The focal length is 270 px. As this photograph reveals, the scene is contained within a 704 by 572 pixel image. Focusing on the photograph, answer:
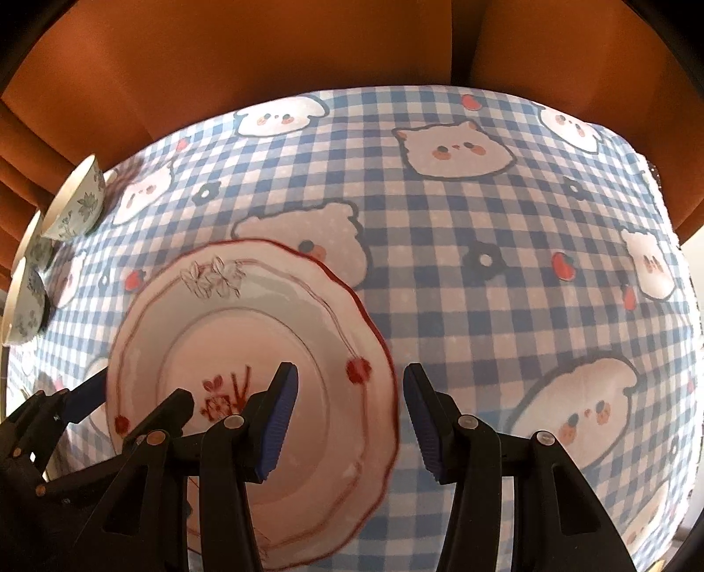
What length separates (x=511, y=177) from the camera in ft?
0.578

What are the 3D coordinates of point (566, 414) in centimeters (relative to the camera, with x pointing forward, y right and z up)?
(11.4, 13.0, -6.8)

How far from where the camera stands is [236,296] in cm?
13.9

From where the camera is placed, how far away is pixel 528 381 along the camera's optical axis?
0.411 ft

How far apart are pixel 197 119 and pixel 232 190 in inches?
7.19

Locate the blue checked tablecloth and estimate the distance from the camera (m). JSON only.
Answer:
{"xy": [484, 211], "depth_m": 0.167}

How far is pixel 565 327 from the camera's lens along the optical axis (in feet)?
0.433

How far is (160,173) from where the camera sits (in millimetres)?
236

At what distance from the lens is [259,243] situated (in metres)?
0.136

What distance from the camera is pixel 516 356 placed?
0.431ft

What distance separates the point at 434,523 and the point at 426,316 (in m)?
0.119

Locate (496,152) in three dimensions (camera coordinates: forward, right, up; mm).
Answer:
(187, 129, 131)

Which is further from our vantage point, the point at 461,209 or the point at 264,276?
the point at 461,209

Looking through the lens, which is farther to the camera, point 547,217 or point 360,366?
point 547,217

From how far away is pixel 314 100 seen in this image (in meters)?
0.228

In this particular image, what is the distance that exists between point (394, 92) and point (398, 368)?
0.853ft

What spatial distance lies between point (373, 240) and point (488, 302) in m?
0.080

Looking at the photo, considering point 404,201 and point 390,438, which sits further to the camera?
point 404,201
